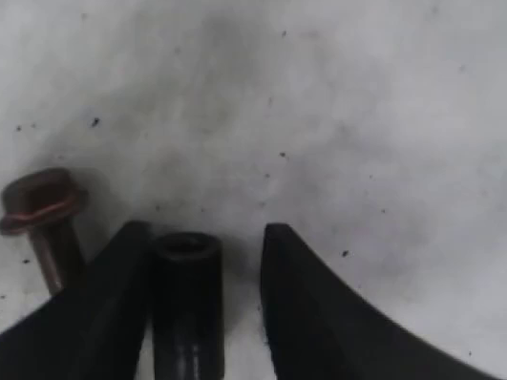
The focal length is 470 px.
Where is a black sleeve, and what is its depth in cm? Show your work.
Position in the image: (187, 305)
Edge pixels: (151, 306), (222, 306)
Size in the image = 222 − 151 = 71 px
Actual size ≈ 1.7 cm
Depth = focal length × actual size ÷ size in the image = 470 × 1.7 ÷ 71 = 11.3 cm
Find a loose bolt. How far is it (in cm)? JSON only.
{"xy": [44, 213], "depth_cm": 10.5}
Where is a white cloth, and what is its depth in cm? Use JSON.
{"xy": [278, 36], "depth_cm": 12.0}
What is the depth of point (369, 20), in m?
0.12
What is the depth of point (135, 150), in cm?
11.8
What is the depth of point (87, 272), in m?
0.09
